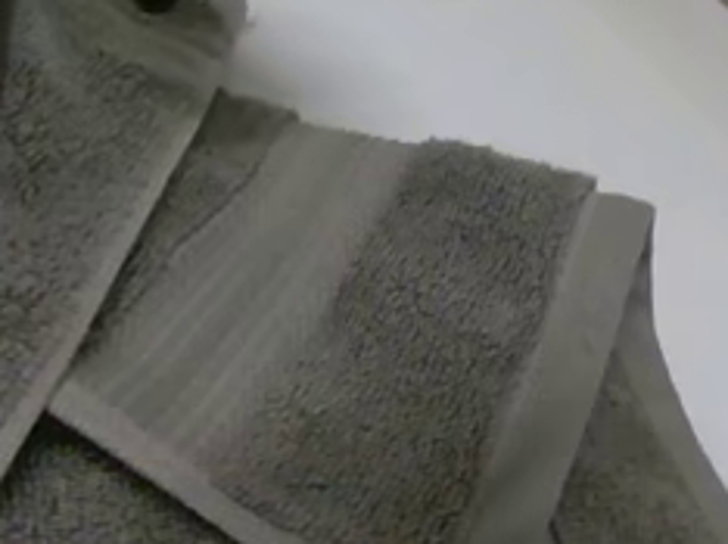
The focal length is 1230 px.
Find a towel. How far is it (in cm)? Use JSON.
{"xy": [343, 355], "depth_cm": 29.5}
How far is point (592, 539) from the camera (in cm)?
29.1
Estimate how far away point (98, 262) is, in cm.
27.6
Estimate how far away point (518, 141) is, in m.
0.439
